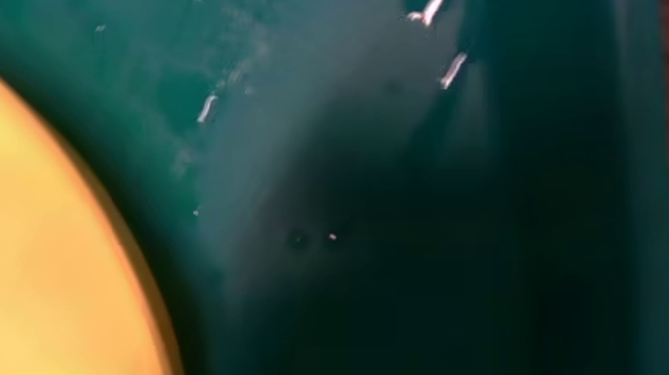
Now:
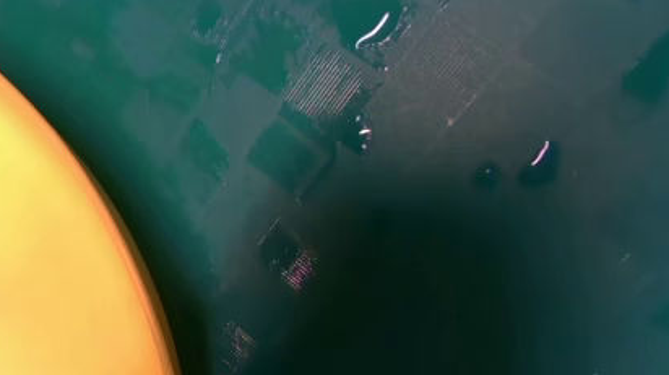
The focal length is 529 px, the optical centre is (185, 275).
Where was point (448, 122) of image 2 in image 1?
[265, 196]
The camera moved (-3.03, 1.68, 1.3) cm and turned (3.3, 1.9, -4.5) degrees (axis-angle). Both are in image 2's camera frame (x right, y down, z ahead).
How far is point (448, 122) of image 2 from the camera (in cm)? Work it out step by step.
In image 1: (265, 196)
Lens distortion: small
Corrected for the turn = (265, 196) rotated by (-3.3, -1.9, 4.5) degrees = (251, 233)
Disparity in x = 251 − 448 = -197 px
Pixels from centre = 251 − 185 = 66 px
Depth = (focal length × move right − pixels from centre × move ahead) ÷ disparity = (529 × (-3.03) − 66 × 1.3) ÷ (-197) = (-1602.87 − 85.8) ÷ (-197) = -1688.67 ÷ (-197) = 8.6 cm
